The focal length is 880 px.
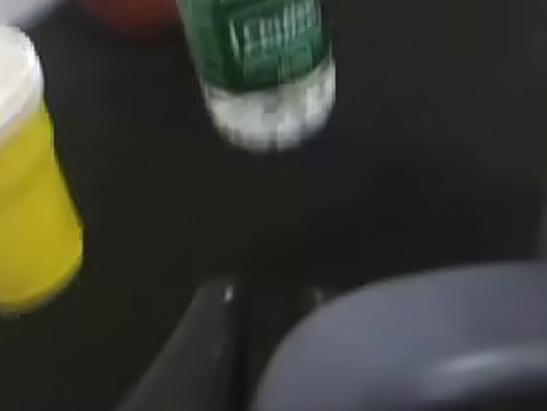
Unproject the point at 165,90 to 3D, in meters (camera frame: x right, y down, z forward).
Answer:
(-0.050, -0.053, 0.402)

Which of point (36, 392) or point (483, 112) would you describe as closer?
point (36, 392)

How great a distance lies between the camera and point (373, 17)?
0.414 meters

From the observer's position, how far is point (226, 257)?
0.314 meters

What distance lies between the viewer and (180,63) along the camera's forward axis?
41.6 cm

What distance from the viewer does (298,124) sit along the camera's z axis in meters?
0.358

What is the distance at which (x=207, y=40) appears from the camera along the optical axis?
1.108 feet

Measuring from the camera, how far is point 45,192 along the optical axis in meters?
0.303

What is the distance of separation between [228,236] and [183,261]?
0.061 ft

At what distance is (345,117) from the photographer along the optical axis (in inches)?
14.22

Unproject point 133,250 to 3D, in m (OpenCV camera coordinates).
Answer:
(-0.051, 0.016, 0.326)

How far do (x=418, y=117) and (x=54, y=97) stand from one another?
0.177m

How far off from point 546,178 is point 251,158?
0.111 meters

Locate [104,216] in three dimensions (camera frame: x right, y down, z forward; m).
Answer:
(-0.066, 0.004, 0.344)

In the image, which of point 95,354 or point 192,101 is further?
point 192,101

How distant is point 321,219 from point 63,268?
0.311 ft

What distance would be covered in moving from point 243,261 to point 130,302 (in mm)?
41

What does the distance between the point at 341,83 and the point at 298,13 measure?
2.21 inches

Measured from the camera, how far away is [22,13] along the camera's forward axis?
49.6 cm

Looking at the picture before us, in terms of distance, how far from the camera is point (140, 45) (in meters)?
0.437
